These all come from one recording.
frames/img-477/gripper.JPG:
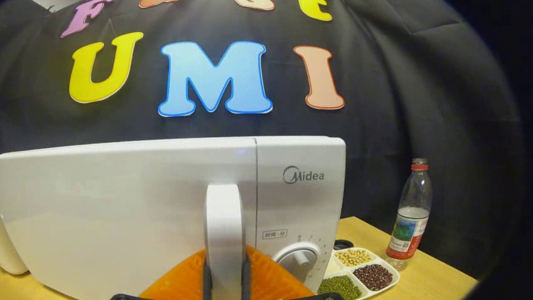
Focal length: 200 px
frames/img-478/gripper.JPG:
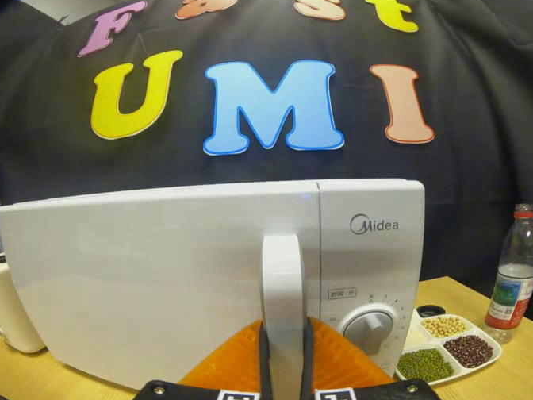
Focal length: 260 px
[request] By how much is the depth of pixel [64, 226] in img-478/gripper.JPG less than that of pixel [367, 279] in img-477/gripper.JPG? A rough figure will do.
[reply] 8 cm.
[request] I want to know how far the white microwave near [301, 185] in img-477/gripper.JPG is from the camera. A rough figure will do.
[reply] 14 cm.
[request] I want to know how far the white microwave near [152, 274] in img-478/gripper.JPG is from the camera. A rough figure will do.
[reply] 14 cm.
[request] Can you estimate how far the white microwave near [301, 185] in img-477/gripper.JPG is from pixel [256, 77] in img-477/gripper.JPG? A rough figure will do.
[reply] 55 cm.
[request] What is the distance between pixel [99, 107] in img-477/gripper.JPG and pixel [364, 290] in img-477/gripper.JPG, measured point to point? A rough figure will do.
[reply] 82 cm.
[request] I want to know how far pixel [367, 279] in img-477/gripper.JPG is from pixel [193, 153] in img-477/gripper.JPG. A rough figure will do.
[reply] 32 cm.
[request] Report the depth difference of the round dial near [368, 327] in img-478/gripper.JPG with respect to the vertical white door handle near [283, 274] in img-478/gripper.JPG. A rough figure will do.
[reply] 2 cm.
